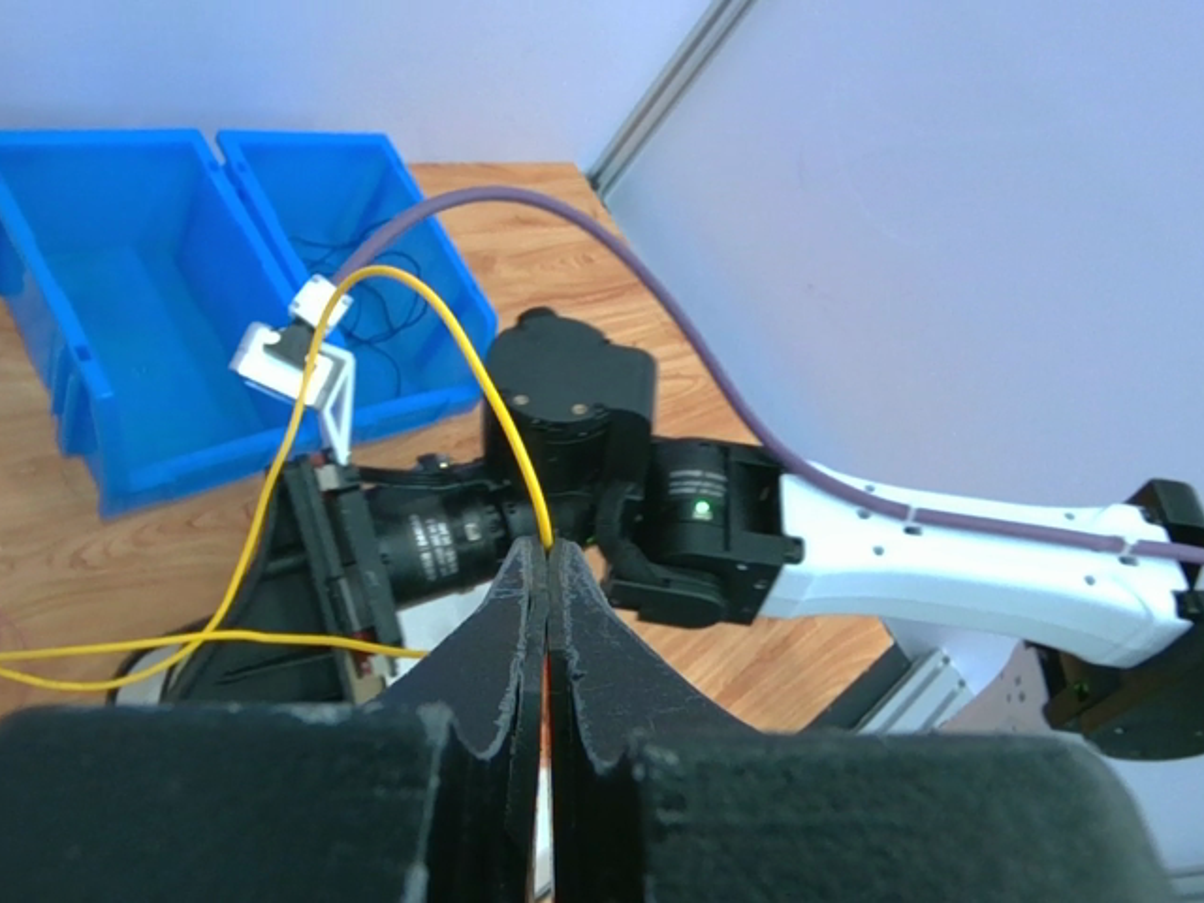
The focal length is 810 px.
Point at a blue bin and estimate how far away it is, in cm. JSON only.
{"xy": [136, 273], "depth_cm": 63.2}
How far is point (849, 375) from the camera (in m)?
0.914
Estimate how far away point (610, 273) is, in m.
0.974
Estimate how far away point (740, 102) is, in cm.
94.1
